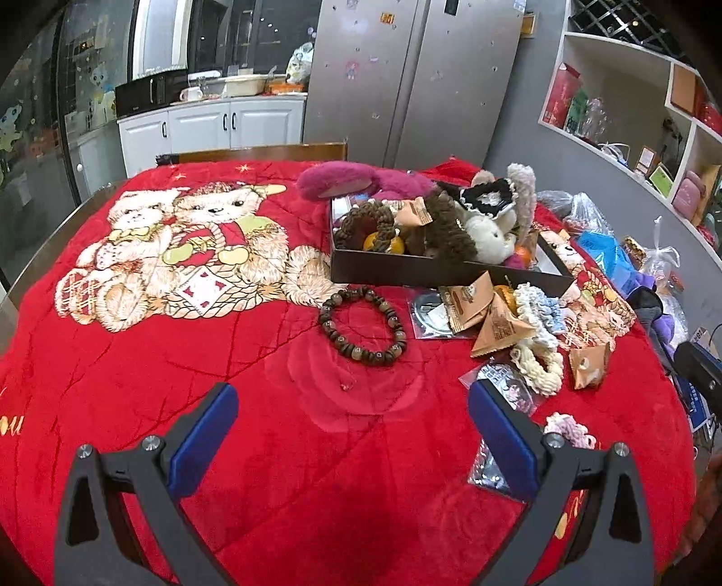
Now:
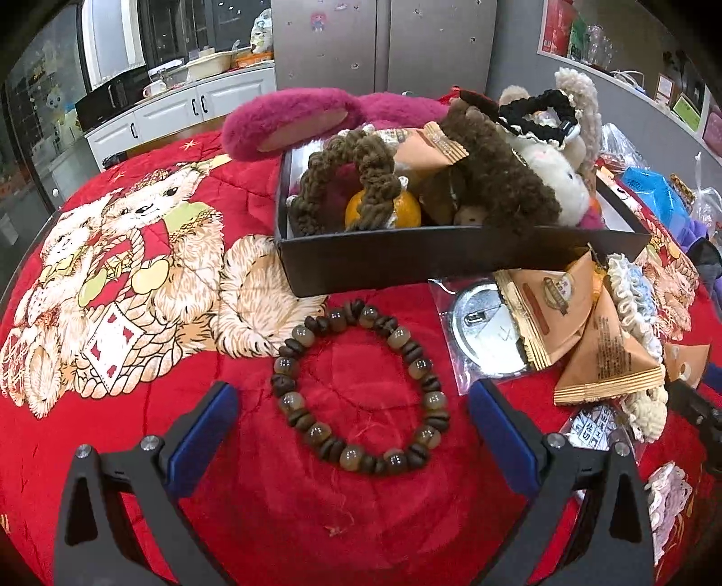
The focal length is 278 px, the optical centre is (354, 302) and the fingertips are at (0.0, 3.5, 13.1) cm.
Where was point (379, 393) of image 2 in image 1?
[372, 330]
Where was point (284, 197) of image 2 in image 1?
[332, 228]
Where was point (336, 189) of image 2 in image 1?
[362, 229]
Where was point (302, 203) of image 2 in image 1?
[342, 233]
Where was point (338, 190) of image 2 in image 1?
[362, 229]
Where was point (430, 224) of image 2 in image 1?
[408, 254]
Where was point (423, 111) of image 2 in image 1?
[417, 188]
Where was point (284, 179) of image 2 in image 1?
[331, 217]
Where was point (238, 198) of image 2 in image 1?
[292, 220]
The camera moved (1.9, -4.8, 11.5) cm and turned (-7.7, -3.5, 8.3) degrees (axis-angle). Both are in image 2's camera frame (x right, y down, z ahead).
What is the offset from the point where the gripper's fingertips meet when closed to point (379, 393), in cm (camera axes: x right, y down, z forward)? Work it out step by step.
Same point in image 1: (372, 330)
Lens distortion: small
Corrected for the turn = (372, 330) rotated by (7.7, 3.5, -8.3) degrees = (390, 289)
Disparity in y = 289 - 393 = -104 px
Pixels from centre = 289 - 302 = -13 px
Depth = (focal length × move down - pixels from centre × move ahead) / disparity = (278 × (-4.8) - (-13) × 11.5) / (-104) = (-1334.4 - (-149.5)) / (-104) = -1184.9 / (-104) = 11.4 cm
Right of the camera ≈ 1.1 cm
Down from the camera ≈ 3.9 cm
Offset = (right, down, depth) - fingertips = (1.1, 3.9, 11.4) - (0.0, 3.5, 13.1) = (1.1, 0.4, -1.7) cm
Would the fingertips close on that exact spot? yes
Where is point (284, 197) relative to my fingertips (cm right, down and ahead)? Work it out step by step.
Same point in image 1: (332, 228)
Lens distortion: small
Corrected for the turn = (332, 228) rotated by (7.7, 3.5, -8.3) degrees = (335, 190)
Disparity in x = 335 - 284 = 51 px
Pixels from centre = 335 - 354 = -19 px
Depth = (focal length × move right - pixels from centre × move ahead) / disparity = (278 × 1.9 - (-19) × 11.5) / 51 = (528.2 - (-218.5)) / 51 = 746.7 / 51 = 14.6 cm
Right of the camera ≈ -3.9 cm
Down from the camera ≈ -5.9 cm
Offset = (right, down, depth) - fingertips = (-3.9, -5.9, 14.6) - (0.0, 3.5, 13.1) = (-3.9, -9.4, 1.5) cm
Would the fingertips close on that exact spot? no
